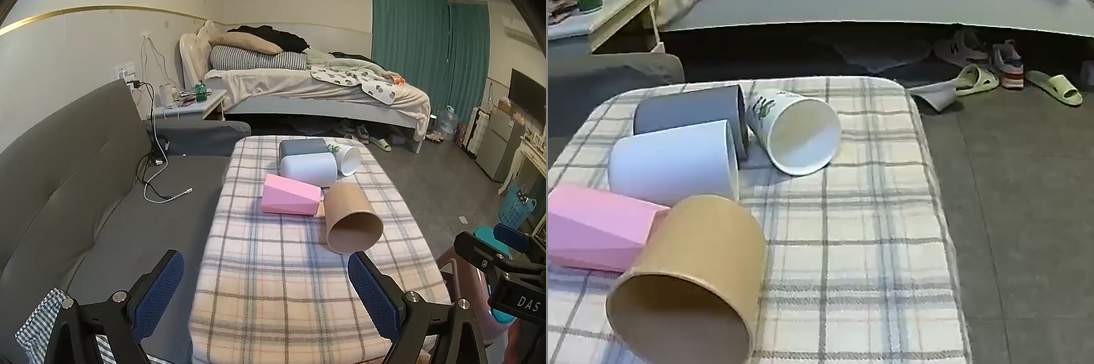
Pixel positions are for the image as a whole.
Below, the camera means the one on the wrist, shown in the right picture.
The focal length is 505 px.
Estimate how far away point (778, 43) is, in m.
1.99
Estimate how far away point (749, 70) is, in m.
1.87
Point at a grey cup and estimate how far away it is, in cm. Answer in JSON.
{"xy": [688, 108], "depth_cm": 44.5}
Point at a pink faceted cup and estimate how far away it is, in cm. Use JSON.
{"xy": [598, 236], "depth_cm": 35.0}
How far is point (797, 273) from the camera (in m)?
0.36
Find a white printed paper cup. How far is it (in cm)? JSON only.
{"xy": [794, 129], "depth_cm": 44.4}
